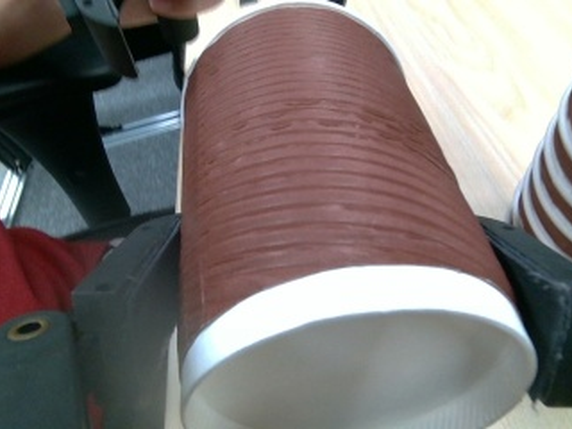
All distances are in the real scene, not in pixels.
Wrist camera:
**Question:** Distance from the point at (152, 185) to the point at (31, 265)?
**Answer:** 0.938 m

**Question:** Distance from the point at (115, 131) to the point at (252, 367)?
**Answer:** 1.488 m

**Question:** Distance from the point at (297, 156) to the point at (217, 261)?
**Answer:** 0.023 m

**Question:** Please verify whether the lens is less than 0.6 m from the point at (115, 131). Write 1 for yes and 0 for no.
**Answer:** 0

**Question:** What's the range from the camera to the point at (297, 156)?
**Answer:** 0.068 m

